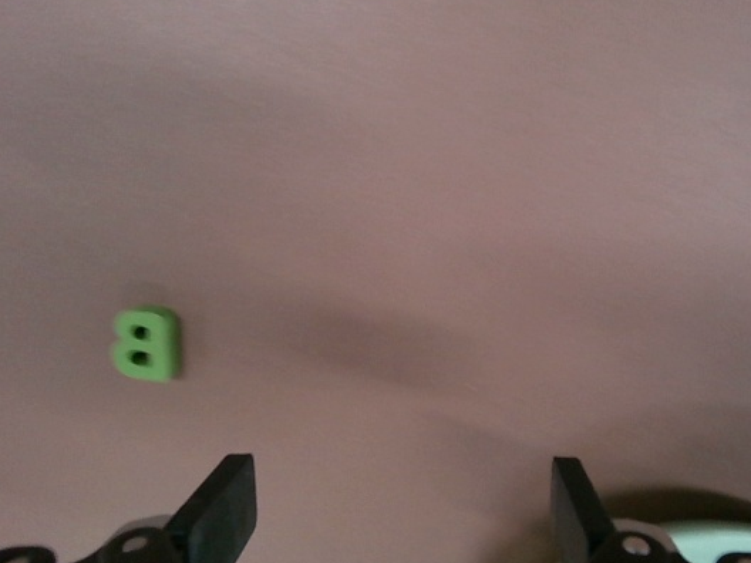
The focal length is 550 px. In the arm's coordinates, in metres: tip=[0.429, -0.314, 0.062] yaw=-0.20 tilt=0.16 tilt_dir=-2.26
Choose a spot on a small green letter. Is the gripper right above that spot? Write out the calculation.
Small green letter: at (145, 351)
Where the gripper would land: (425, 391)
Error right in the image ~ -0.117 m
Error up in the image ~ 0.019 m
Image right, in the arm's axes = (cos(yaw), sin(yaw)) = (cos(-0.20), sin(-0.20)) = (0.980, -0.199)
Image up, in the arm's axes = (-sin(yaw), cos(yaw)) = (0.199, 0.980)
Move = error right * image right + error up * image up = -0.117 * (0.980, -0.199) + 0.019 * (0.199, 0.980) = (-0.111, 0.042) m
Goal = tip + move = (0.429, -0.314) + (-0.111, 0.042) = (0.318, -0.272) m
Distance to move = sqrt((-0.111)**2 + 0.042**2) = 0.119 m
Lined up (within 0.02 m)? 0.119 >= 0.02, so no
